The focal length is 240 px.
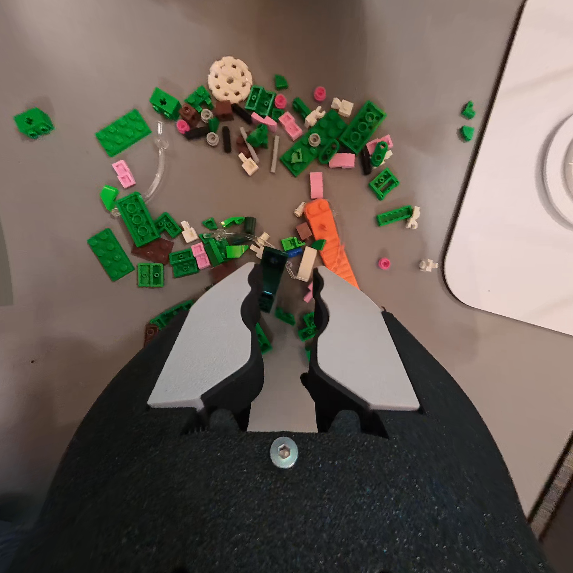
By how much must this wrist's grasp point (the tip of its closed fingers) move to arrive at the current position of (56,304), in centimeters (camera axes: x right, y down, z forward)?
(-15.9, 2.3, 2.2)

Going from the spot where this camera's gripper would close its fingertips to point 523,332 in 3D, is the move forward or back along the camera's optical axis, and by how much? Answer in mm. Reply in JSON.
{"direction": "forward", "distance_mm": 31}

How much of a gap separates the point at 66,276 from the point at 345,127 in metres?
0.214

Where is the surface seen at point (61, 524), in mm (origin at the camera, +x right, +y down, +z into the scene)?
(-40, 42, 43)

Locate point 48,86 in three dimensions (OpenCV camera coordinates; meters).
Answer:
(-0.155, -0.131, 0.157)

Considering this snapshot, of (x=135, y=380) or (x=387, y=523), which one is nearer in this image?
(x=387, y=523)

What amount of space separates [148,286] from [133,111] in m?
0.113

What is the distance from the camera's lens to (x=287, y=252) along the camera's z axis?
0.164 m

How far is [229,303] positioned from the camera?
0.317 feet

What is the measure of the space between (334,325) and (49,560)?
7.9 cm

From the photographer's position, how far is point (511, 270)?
16.8 centimetres

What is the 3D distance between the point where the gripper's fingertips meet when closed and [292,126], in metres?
0.098

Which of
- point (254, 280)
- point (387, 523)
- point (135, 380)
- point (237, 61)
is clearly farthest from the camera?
point (237, 61)

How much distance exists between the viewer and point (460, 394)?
0.065 meters

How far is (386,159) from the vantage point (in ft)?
0.542

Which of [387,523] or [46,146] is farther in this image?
[46,146]

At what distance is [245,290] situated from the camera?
10.3cm

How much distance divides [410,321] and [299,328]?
0.262ft

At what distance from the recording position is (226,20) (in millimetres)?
157

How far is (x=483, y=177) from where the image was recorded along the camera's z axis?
0.164 m

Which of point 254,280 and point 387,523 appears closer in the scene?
point 387,523

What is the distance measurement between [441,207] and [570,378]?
0.522ft

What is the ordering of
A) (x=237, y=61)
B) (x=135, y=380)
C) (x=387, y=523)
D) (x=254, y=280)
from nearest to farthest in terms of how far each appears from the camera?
(x=387, y=523) → (x=135, y=380) → (x=254, y=280) → (x=237, y=61)

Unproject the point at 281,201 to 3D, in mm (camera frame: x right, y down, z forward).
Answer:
(-3, -58, 166)

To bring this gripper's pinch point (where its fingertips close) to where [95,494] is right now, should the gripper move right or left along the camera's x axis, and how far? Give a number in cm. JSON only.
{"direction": "left", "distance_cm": 3.7}

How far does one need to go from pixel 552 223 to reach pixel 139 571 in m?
0.258

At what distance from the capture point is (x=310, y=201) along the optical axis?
15.7cm
